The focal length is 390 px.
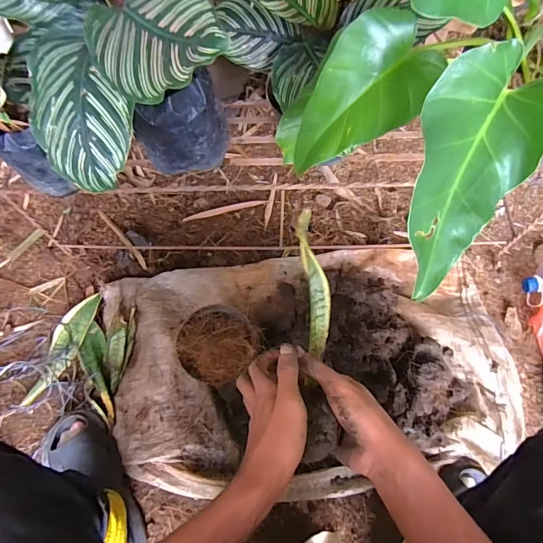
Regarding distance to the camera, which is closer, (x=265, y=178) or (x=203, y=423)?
(x=203, y=423)

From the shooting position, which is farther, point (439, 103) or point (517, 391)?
point (517, 391)

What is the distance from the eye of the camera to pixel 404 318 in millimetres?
830

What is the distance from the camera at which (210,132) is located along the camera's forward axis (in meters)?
0.65

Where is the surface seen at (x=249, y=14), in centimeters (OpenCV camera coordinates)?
(-2.9, -34.5, 52.9)

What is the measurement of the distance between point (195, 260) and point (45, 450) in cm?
48.1

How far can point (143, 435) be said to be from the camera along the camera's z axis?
30.09 inches

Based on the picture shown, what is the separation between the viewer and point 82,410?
783 millimetres

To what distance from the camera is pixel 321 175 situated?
1042mm

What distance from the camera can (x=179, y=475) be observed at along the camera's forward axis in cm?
72.5

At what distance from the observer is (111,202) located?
1.03m

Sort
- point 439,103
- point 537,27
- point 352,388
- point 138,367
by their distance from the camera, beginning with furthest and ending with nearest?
point 138,367 → point 537,27 → point 352,388 → point 439,103

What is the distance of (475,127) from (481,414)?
0.61 m

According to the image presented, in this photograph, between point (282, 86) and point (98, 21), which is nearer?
point (98, 21)

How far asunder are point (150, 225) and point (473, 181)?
2.693 ft

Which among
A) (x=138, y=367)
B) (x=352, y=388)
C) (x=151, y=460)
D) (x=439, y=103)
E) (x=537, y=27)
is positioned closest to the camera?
(x=439, y=103)

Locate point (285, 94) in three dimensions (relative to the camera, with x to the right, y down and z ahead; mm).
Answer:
(18, -228, 507)

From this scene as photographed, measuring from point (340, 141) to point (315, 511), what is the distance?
639mm

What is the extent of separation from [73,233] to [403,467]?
3.084 ft

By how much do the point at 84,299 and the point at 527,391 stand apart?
95.3 cm

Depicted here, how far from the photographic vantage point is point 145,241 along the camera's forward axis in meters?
0.96

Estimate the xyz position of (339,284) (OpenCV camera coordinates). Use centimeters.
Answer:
(15.0, 2.8, 87.4)

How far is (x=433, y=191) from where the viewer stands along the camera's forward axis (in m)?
0.32
